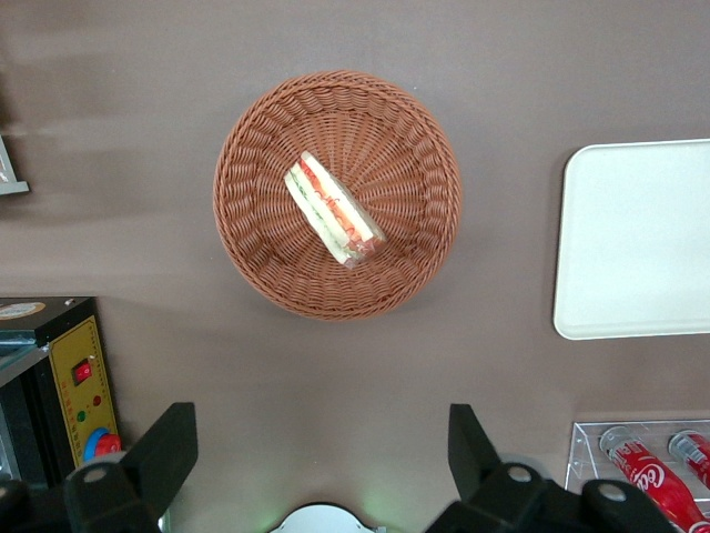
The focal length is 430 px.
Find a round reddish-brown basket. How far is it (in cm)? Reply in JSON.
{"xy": [371, 133], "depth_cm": 52.3}
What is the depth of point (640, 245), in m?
0.576
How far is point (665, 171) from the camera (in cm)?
54.8
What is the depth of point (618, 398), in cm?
64.1
